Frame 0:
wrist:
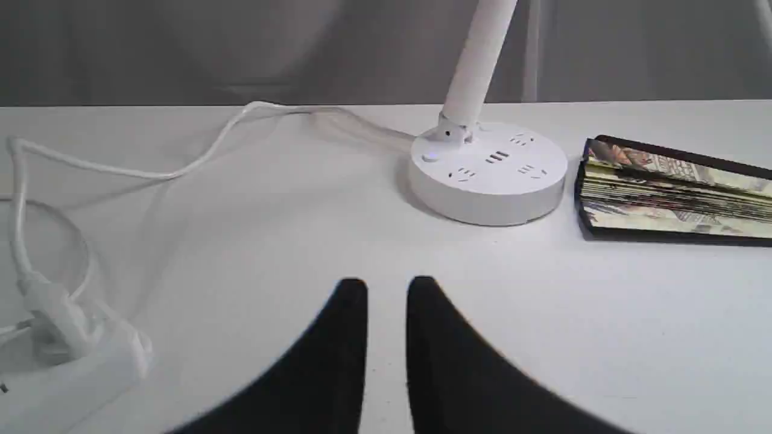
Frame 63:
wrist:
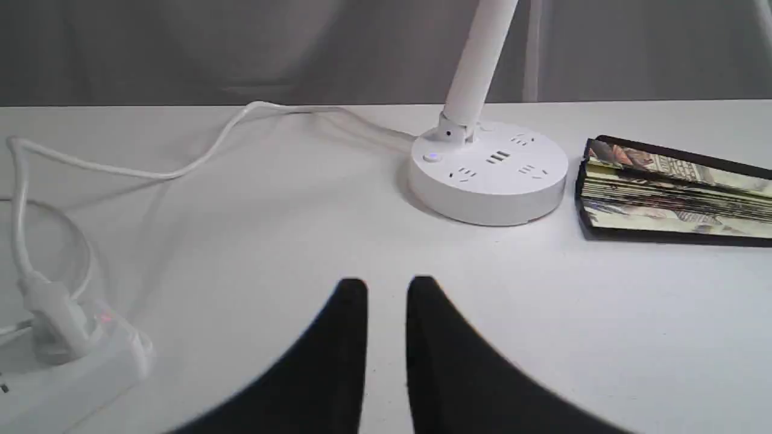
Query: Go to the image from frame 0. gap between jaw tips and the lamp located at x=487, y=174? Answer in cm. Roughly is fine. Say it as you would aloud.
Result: thirty-six centimetres
